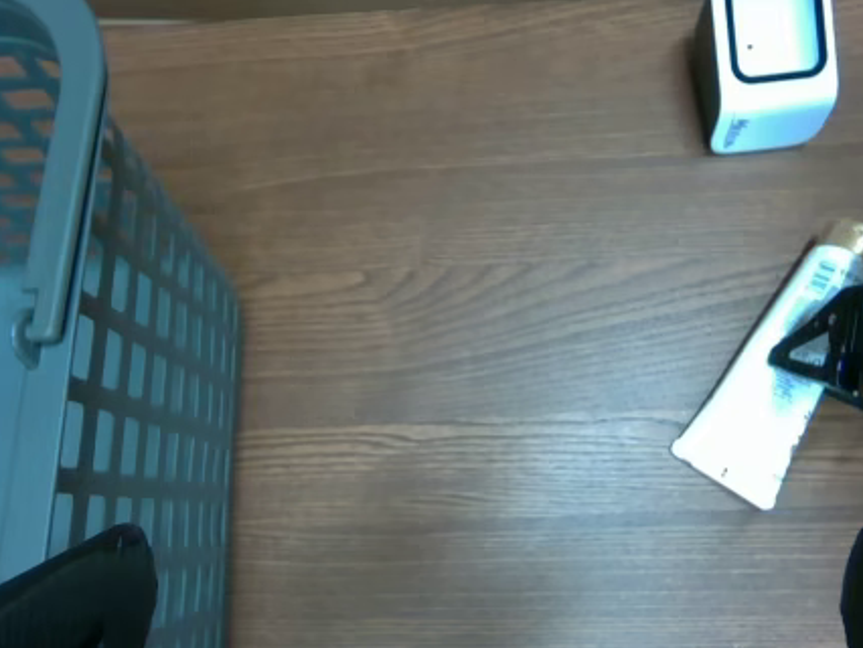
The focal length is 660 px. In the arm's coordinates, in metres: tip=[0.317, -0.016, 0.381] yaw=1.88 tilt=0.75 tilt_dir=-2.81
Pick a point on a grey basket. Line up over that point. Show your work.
Grey basket: at (41, 335)
Spot straight below the gripper: (494, 536)
Error right in the picture ≈ -0.156 m
Error up in the picture ≈ 0.067 m
Picture right, in the arm's axes = (cos(yaw), sin(yaw)) = (cos(1.88), sin(1.88)) = (-0.304, 0.953)
Picture up, in the arm's axes = (-sin(yaw), cos(yaw)) = (-0.953, -0.304)
Move = error right × picture right + error up × picture up = -0.156 × (-0.304, 0.953) + 0.067 × (-0.953, -0.304) = (-0.016, -0.169) m
New position = tip + move = (0.317, -0.016) + (-0.016, -0.169) = (0.301, -0.185) m
Distance to move = √((-0.016)² + (-0.169)²) = 0.170 m
Lined up before moving (within 0.02 m)? 0.170 ≥ 0.02, so no
